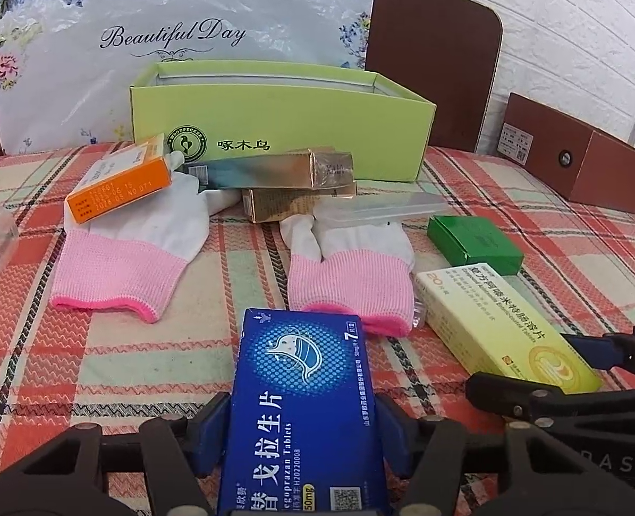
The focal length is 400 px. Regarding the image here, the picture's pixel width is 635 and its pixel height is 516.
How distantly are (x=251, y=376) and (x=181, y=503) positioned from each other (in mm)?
84

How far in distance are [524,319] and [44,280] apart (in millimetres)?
297

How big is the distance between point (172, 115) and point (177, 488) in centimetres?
30.8

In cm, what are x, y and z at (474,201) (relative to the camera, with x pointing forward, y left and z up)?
(39.9, -16.8, 6.3)

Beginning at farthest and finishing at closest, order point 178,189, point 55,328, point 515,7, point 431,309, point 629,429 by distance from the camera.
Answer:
1. point 515,7
2. point 178,189
3. point 431,309
4. point 55,328
5. point 629,429

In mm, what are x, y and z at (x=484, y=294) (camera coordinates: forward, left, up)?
(226, -103, -20)

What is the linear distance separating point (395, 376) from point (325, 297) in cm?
5.4

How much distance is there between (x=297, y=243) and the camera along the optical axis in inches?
9.44

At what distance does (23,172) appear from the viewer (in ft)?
1.08

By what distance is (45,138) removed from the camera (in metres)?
0.41

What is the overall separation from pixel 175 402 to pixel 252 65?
1.328 ft

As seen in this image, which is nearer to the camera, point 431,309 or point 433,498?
point 433,498

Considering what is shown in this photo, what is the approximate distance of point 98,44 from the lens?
0.37m

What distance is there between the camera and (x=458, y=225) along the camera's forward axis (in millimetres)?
303

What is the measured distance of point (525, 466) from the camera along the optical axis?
6.8cm

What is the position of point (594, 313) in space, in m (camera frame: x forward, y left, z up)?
(0.271, -0.234, -0.039)

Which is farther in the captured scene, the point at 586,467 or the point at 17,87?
the point at 17,87

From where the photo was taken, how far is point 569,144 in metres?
0.45

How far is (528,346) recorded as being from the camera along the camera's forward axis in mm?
192

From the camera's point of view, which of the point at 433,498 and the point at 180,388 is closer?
the point at 433,498

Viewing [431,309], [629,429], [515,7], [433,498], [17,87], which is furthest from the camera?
[515,7]

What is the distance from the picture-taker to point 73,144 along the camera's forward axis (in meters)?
0.42

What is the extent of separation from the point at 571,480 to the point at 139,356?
0.596ft
